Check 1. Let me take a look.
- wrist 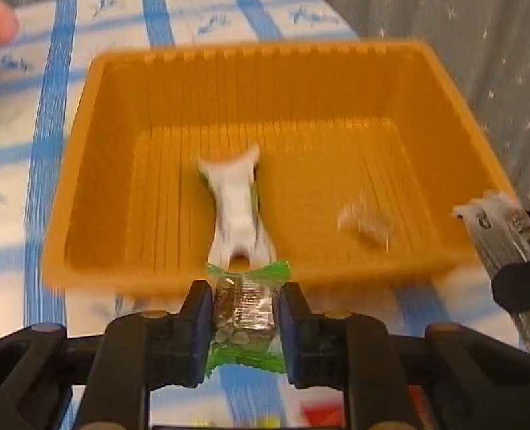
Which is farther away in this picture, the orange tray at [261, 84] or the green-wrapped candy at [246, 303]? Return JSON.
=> {"answer": "orange tray"}
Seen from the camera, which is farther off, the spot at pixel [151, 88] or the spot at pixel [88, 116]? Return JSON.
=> {"answer": "spot at pixel [151, 88]"}
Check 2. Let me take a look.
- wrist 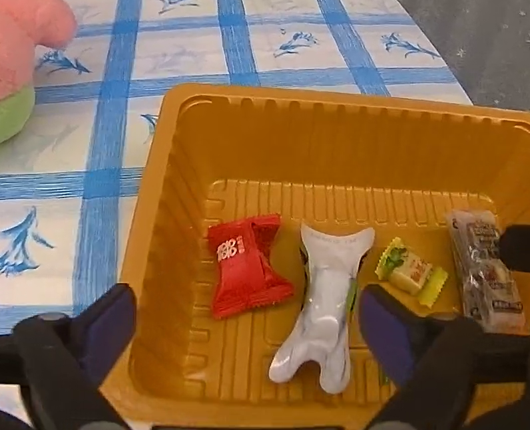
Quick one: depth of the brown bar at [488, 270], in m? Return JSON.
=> {"answer_m": 0.292}
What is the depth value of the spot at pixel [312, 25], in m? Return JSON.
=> {"answer_m": 0.508}
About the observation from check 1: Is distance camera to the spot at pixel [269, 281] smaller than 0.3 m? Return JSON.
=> {"answer": true}
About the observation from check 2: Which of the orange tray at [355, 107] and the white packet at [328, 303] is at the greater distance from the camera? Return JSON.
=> {"answer": "orange tray"}
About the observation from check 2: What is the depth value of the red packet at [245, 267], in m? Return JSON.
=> {"answer_m": 0.286}
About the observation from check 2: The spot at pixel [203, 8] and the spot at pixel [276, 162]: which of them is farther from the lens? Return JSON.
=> {"answer": "spot at pixel [203, 8]"}
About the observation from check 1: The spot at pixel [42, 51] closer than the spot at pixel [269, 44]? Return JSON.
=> {"answer": false}
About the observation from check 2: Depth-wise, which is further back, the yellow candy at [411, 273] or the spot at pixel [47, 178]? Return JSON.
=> {"answer": "spot at pixel [47, 178]"}
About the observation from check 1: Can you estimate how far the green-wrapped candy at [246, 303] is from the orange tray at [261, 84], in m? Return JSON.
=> {"answer_m": 0.273}
